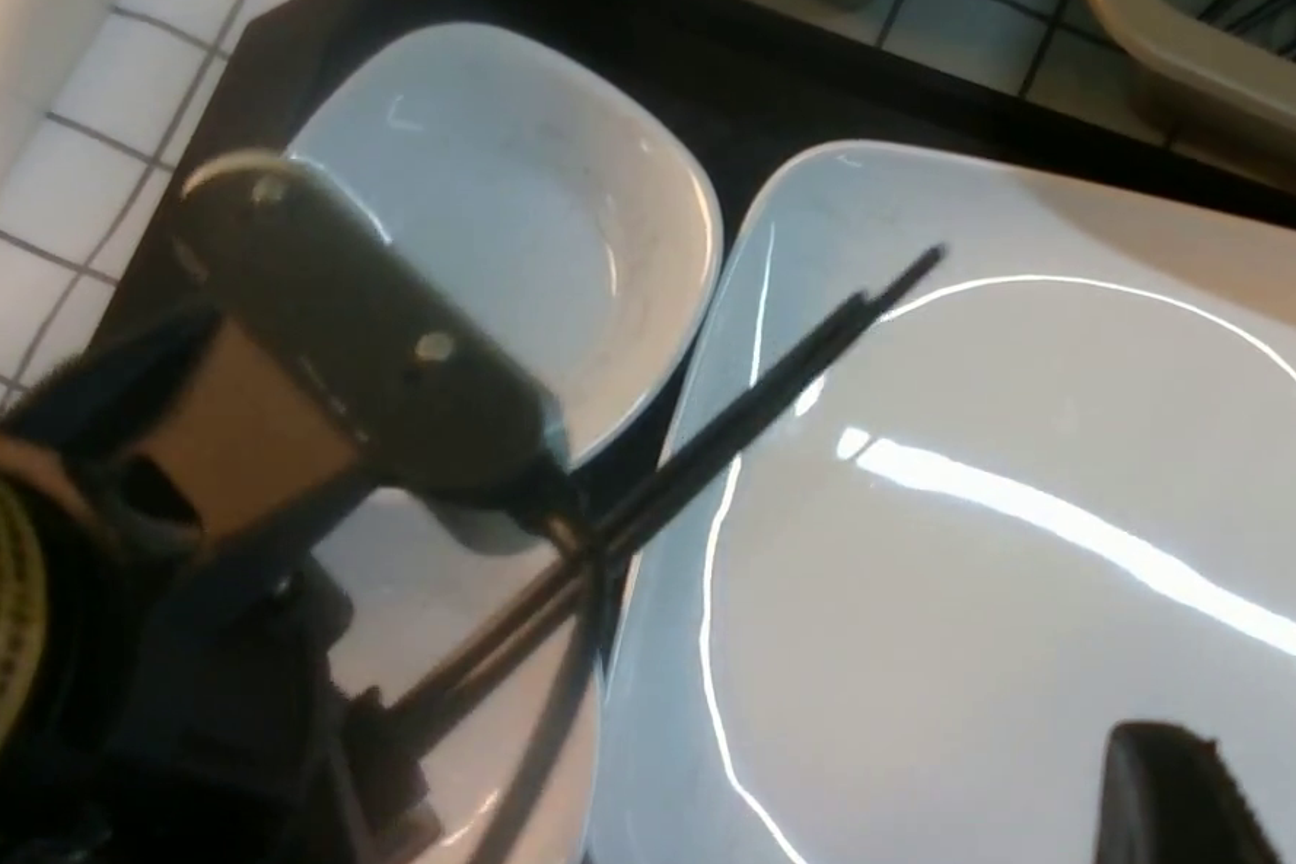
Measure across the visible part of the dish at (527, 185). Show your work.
True size: about 12.3 cm
Edge pixels: (390, 46), (678, 359)
Apparent size = sqrt((678 - 390)^2 + (359 - 46)^2) = 425 px
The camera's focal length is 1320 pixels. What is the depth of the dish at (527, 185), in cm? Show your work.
Depth = focal length * true size / apparent size = 1320 * 12.3 / 425 = 38.2 cm
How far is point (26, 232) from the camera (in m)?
0.403
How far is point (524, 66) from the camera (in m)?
0.384
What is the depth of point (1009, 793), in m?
0.371
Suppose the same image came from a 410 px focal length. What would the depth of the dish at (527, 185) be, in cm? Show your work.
Depth = focal length * true size / apparent size = 410 * 12.3 / 425 = 11.9 cm
